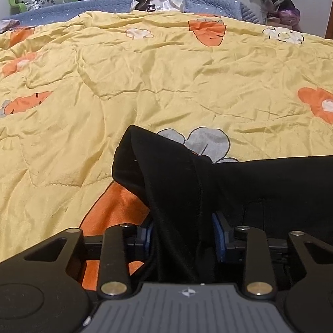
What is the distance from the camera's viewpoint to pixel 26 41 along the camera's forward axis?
49.2 centimetres

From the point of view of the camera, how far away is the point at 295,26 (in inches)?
66.55

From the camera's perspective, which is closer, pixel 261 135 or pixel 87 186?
pixel 87 186

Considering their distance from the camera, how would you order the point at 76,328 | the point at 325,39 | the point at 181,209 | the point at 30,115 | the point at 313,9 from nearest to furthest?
the point at 76,328 < the point at 181,209 < the point at 30,115 < the point at 325,39 < the point at 313,9

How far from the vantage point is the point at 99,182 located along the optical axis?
0.210 meters

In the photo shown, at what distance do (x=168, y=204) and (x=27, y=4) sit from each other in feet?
7.717

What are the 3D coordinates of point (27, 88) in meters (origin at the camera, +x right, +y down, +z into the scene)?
(-0.228, -0.124, 0.344)

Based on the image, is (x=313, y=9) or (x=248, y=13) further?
(x=313, y=9)

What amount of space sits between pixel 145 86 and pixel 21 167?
184 mm

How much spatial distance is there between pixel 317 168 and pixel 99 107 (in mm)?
245

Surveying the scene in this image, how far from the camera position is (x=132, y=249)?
9.9 cm

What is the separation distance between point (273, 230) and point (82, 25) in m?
0.649

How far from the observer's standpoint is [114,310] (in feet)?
0.175

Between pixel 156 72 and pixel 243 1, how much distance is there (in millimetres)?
1697

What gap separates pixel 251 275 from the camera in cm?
6.5

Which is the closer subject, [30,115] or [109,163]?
[109,163]

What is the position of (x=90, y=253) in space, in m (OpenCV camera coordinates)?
(-0.032, 0.036, 0.094)

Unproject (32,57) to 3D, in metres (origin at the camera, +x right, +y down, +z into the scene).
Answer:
(-0.290, -0.227, 0.435)

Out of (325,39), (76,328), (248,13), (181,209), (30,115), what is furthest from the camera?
(248,13)

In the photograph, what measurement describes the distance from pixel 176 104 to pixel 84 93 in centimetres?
13.2

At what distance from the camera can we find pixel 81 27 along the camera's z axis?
0.550m

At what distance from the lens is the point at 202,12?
768 mm

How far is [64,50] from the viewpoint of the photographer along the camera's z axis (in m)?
0.434
